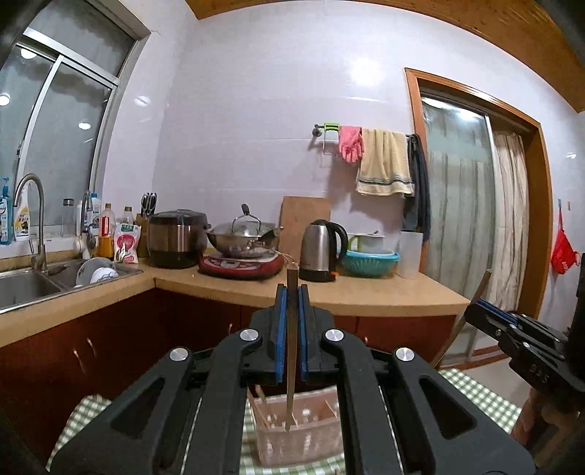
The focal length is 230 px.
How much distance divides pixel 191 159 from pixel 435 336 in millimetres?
1563

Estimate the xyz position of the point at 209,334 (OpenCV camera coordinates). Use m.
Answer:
(-0.293, 0.346, 0.700)

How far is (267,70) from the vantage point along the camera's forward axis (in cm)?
118.6

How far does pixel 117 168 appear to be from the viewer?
3.245 ft

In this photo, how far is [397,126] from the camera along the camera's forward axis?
3.614 ft

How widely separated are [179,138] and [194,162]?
0.252 meters

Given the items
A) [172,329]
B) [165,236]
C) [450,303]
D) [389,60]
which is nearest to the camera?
[450,303]

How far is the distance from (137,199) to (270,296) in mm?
1167

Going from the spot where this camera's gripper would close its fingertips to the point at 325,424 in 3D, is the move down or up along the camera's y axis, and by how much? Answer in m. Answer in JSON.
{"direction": "down", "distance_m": 0.228}

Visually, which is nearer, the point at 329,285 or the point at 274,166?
the point at 329,285

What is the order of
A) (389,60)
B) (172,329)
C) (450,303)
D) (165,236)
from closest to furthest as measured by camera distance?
1. (450,303)
2. (172,329)
3. (165,236)
4. (389,60)

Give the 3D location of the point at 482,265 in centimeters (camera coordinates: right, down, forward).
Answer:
(148.5, 23.2, 128.7)

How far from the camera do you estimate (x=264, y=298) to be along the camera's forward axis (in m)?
0.653

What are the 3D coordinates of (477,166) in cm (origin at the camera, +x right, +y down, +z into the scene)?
(144.9, -54.7, 126.2)

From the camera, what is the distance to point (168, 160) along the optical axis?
1.307 m

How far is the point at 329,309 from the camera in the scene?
0.624m

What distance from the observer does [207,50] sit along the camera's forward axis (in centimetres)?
123.9

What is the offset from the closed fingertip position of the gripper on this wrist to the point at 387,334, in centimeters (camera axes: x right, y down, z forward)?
(29.9, 27.7, 49.0)

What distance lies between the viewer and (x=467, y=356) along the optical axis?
1.293 metres

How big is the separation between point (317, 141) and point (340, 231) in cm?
63.0

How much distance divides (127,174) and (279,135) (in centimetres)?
97.0

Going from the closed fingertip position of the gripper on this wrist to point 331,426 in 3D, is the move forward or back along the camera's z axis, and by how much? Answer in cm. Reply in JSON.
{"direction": "forward", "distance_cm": 10.6}

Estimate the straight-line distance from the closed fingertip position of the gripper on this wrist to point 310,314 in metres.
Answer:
0.038

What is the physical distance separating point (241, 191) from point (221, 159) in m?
0.245

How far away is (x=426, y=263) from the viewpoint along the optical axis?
1365mm

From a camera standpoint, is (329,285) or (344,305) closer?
(344,305)

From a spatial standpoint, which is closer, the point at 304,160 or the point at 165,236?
the point at 165,236
